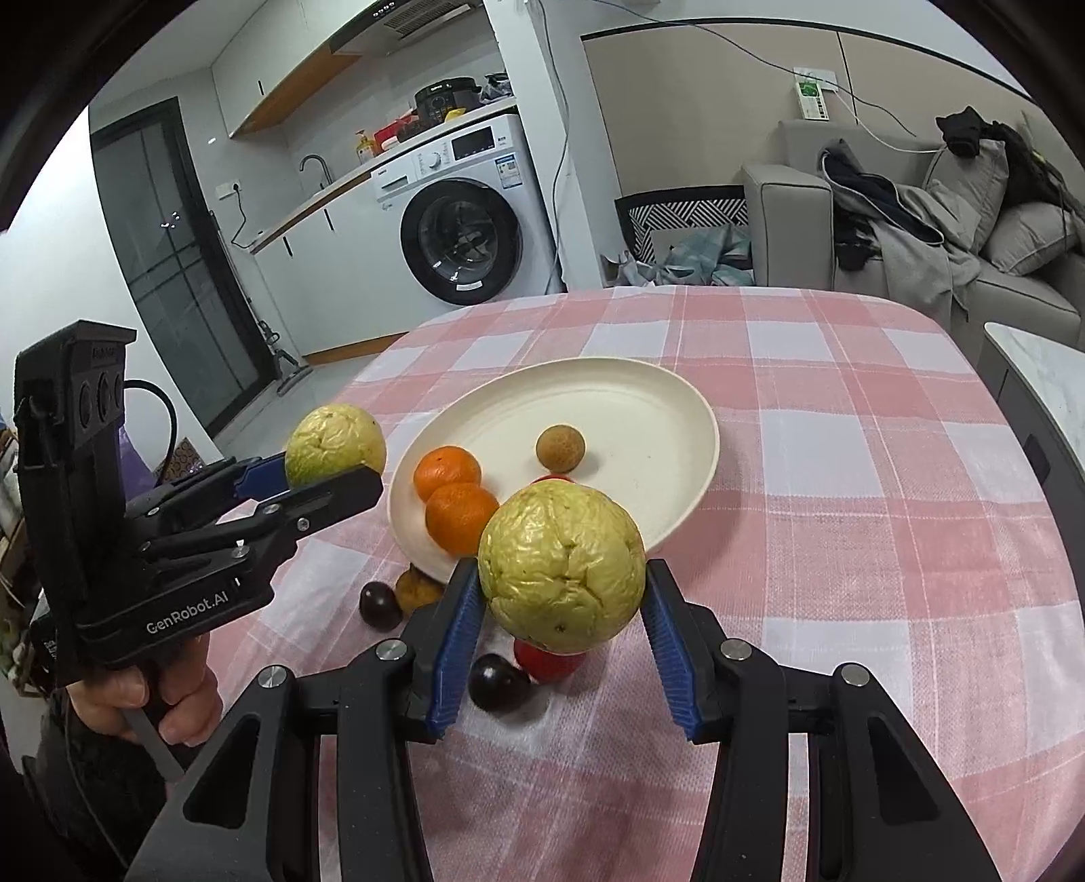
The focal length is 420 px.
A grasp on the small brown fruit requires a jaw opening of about 2.9cm.
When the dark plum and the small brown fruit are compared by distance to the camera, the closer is the dark plum.
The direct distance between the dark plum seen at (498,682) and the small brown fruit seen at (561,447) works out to 14.0cm.
